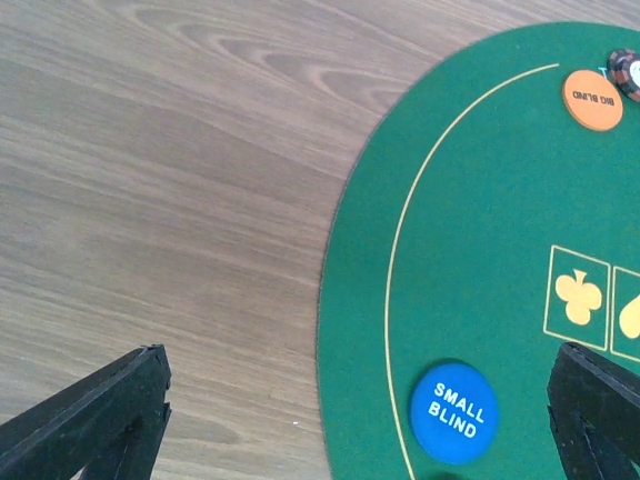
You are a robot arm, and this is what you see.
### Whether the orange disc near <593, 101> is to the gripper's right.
Yes

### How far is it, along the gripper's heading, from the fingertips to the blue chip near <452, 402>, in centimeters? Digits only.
9.0

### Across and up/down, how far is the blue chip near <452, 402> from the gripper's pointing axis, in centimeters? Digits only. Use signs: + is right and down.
[+5.0, +11.1]

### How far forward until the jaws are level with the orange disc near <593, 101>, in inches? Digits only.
9.8

